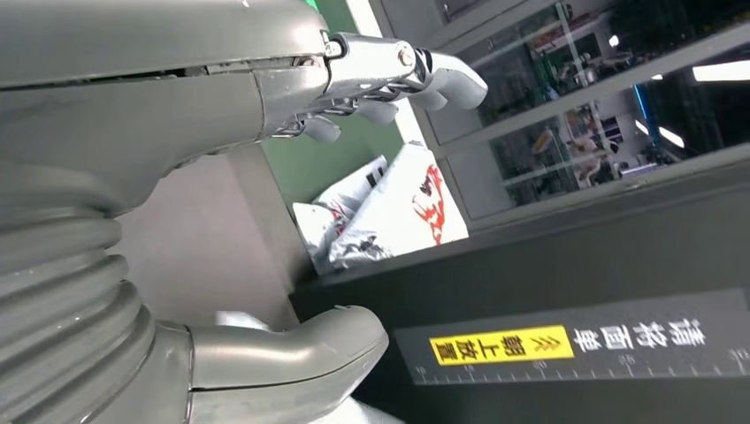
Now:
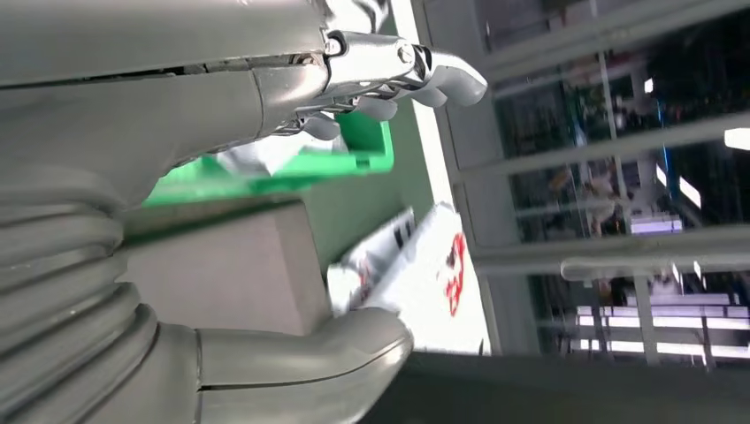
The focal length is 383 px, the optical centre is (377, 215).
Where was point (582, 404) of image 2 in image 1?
[560, 247]
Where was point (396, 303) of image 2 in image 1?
[371, 229]
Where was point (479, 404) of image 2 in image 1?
[460, 283]
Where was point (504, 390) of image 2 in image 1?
[481, 259]
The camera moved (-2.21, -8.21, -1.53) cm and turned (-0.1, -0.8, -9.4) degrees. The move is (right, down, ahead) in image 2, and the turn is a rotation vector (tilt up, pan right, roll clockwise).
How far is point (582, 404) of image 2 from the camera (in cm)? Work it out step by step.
In image 1: (560, 247)
Lens distortion: small
Without the rotation = (560, 247) rotated by (0.1, 0.8, 9.4) degrees = (559, 277)
Shift in y = 277 - 404 = -127 px
Pixels from centre = 277 - 215 = 62 px
Depth = (focal length * move down - pixels from centre * move ahead) / shift = (383 * (-8.21) - 62 * (-1.53)) / (-127) = (-3144.43 - (-94.86)) / (-127) = -3049.57 / (-127) = 24.0 cm
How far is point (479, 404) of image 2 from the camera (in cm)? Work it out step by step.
In image 1: (460, 283)
Lens distortion: small
Without the rotation = (460, 283) rotated by (0.1, 0.8, 9.4) degrees = (453, 296)
Shift in y = 296 - 404 = -108 px
Pixels from centre = 296 - 215 = 81 px
Depth = (focal length * move down - pixels from centre * move ahead) / shift = (383 * (-8.21) - 81 * (-1.53)) / (-108) = (-3144.43 - (-123.93)) / (-108) = -3020.5 / (-108) = 28.0 cm
